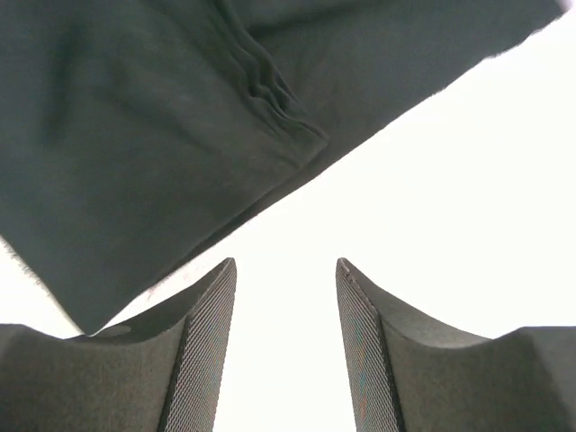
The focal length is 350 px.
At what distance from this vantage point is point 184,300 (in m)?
0.097

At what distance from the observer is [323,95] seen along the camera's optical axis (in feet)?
0.824

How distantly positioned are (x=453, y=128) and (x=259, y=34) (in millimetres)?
166

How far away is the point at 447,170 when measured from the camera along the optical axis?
0.925 feet

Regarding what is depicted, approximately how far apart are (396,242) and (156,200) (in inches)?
7.06

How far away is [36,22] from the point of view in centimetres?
20.1

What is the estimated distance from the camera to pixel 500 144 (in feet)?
0.959

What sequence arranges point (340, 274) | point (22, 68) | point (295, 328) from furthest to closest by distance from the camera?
point (295, 328) > point (22, 68) > point (340, 274)

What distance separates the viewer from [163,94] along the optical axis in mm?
224

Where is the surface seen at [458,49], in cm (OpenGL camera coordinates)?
(13.1, 13.1, -27.0)

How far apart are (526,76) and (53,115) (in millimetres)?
358

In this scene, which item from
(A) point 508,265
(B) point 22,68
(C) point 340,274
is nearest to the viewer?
(C) point 340,274

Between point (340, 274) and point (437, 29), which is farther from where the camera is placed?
point (437, 29)

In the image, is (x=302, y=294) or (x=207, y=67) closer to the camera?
(x=207, y=67)

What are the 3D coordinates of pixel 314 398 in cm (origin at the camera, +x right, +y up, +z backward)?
(2.0, -13.6, -26.9)

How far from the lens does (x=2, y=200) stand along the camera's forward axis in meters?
0.213

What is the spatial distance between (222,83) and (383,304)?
18.9 cm

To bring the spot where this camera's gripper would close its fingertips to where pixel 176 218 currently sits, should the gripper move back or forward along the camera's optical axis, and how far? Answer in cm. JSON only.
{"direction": "forward", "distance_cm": 8.8}

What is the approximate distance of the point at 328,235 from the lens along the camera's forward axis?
26.2 centimetres

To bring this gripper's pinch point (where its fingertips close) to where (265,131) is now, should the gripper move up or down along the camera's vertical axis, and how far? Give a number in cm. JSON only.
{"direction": "up", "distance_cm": 8.0}

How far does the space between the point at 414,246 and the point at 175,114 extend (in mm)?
201

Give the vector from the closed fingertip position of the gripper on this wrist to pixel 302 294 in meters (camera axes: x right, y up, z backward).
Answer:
(0.012, -0.036, -0.112)

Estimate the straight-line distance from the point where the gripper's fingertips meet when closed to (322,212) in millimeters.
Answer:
116

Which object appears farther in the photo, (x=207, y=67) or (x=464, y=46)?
(x=464, y=46)

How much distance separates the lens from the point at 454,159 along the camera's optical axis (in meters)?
0.283

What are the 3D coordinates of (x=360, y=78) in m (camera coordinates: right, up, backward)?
(0.052, 0.102, -0.254)

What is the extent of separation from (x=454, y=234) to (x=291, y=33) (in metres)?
0.198
